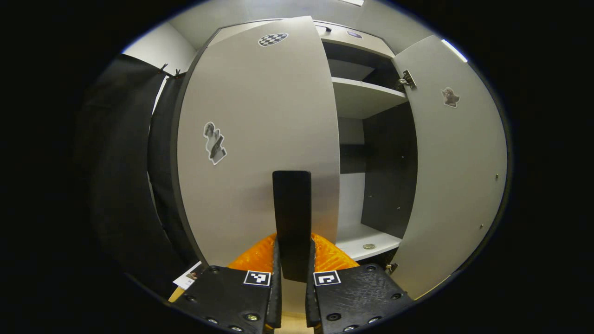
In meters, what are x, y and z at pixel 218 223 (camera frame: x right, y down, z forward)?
(-0.115, 0.091, 0.186)

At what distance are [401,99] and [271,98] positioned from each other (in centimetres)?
28.8

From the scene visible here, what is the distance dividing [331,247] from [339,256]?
1.7cm

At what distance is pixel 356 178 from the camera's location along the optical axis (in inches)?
18.71

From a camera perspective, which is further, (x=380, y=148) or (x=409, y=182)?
(x=380, y=148)

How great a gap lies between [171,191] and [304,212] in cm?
21.7

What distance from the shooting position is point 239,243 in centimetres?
19.2

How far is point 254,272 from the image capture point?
65 mm

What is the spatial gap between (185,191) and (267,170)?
0.435 feet

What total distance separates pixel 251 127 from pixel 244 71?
0.114 metres

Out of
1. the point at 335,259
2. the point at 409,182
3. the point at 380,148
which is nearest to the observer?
the point at 335,259

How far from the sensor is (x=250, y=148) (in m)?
0.186

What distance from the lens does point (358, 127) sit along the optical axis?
0.459 meters

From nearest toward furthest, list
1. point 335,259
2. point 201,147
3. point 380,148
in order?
point 335,259 → point 201,147 → point 380,148

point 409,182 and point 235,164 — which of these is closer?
point 235,164

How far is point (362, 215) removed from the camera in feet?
1.564

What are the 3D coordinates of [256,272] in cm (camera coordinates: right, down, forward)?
(-2.3, 6.8, 6.5)

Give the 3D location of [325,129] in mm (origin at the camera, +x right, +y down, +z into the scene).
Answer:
(41, -63, 194)

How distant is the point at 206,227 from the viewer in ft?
0.604

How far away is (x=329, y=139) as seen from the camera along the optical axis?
0.195 metres

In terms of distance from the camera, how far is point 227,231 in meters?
0.189

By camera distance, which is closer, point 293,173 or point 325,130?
point 293,173

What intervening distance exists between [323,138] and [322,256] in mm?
161
